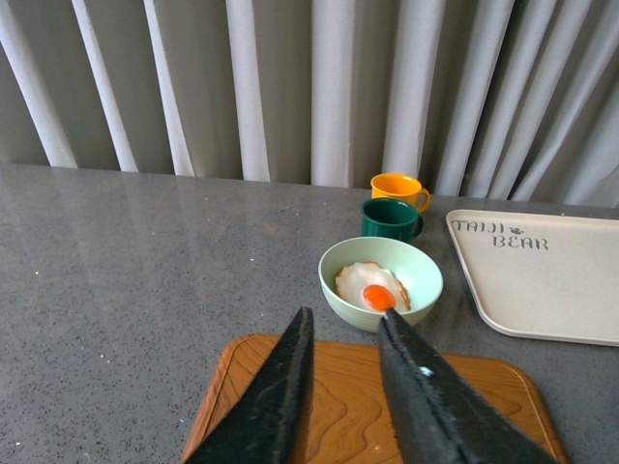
Expressed in the hand's own frame, the displacement to the wooden board at (x=351, y=430) is three centimetres to the right, twenty-one centimetres down and eleven centimetres forward.
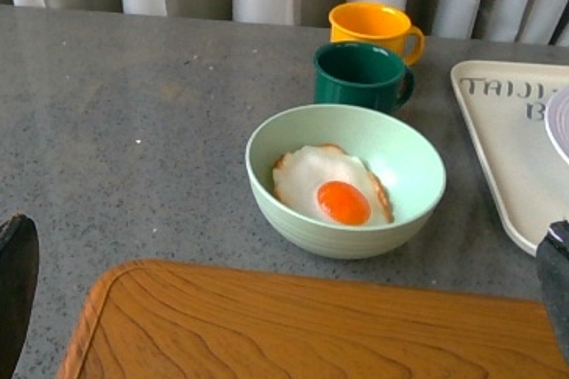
Expressed in the hand's own frame, the displacement to the wooden board at (x=198, y=367) is two centimetres to the left, twenty-one centimetres down and fourteen centimetres forward.
